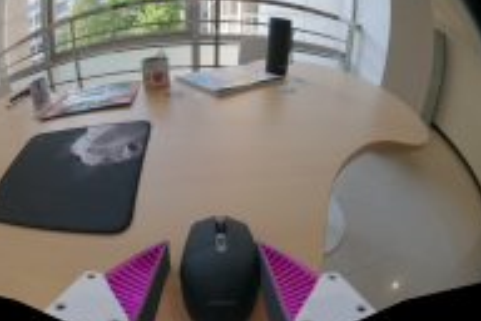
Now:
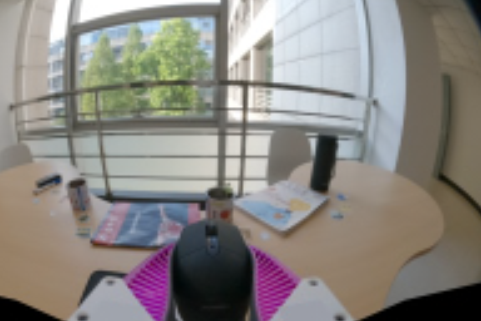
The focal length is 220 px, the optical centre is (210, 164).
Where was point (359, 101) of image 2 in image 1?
[342, 23]
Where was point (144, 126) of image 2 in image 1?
[118, 46]
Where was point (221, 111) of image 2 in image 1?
[194, 24]
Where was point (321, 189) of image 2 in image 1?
[278, 72]
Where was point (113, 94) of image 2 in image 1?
[88, 20]
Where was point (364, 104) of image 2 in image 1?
[347, 26]
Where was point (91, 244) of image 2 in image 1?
[39, 120]
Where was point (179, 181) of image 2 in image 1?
hidden
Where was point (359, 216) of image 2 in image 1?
[316, 95]
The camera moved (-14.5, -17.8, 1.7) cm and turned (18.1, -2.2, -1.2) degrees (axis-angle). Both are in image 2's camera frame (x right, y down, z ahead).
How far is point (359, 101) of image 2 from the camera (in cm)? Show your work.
In image 1: (342, 23)
Lens distortion: too large to triangulate
Depth ≈ 182.0 cm
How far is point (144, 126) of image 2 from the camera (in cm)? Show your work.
In image 1: (118, 46)
Lens distortion: too large to triangulate
Depth ≈ 190.6 cm
